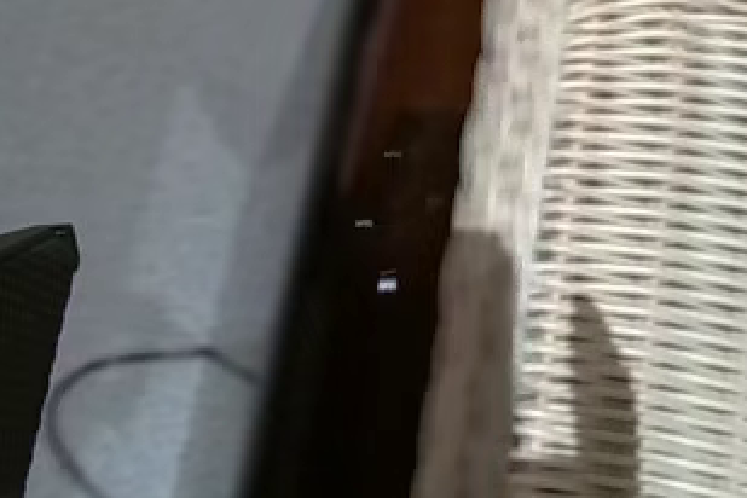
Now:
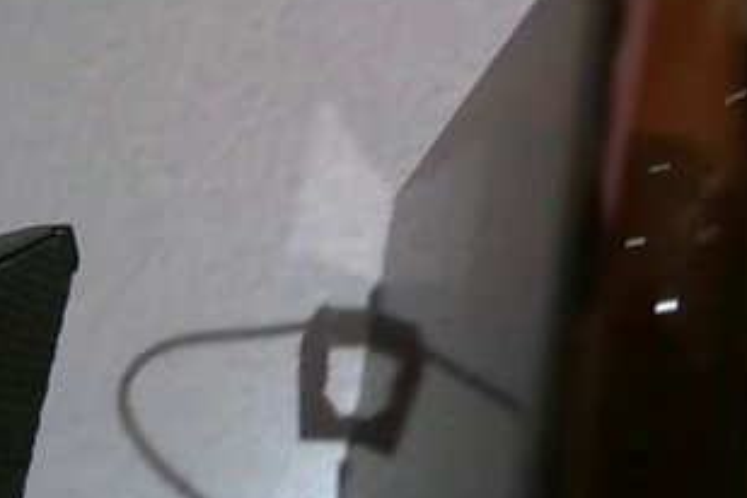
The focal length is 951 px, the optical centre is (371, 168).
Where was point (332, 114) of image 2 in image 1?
[190, 96]
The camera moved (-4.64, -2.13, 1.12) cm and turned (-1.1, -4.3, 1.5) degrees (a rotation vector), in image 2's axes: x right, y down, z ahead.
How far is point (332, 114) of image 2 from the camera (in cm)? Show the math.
Same point in image 1: (190, 96)
Lens distortion: small
Corrected for the turn = (190, 96) rotated by (1.1, 4.3, -1.5) degrees = (261, 82)
Disparity in x = 261 - 332 = -71 px
Pixels from centre = 261 - 371 = -110 px
Depth = (focal length * move right - pixels from centre * move ahead) / disparity = (951 * (-4.64) - (-110) * 1.12) / (-71) = (-4412.64 - (-123.2)) / (-71) = -4289.44 / (-71) = 60.4 cm
